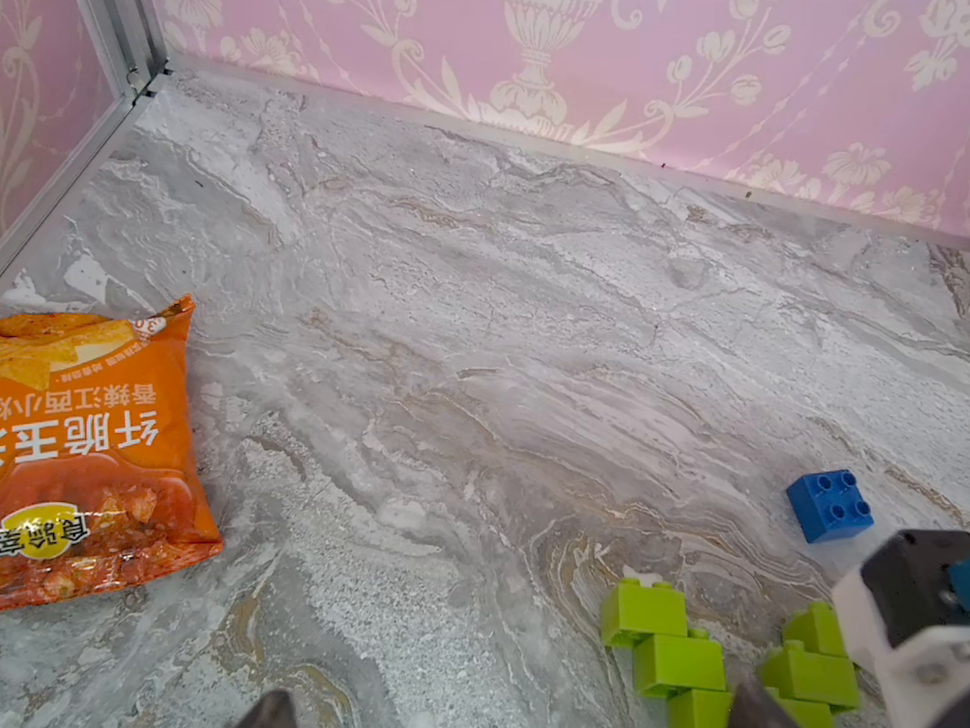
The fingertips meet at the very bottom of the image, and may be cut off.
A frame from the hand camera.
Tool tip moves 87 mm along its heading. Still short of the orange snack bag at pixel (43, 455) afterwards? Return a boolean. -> True
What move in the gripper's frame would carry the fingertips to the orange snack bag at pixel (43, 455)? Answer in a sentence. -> Move the gripper 201 mm left, 63 mm down and 156 mm forward.
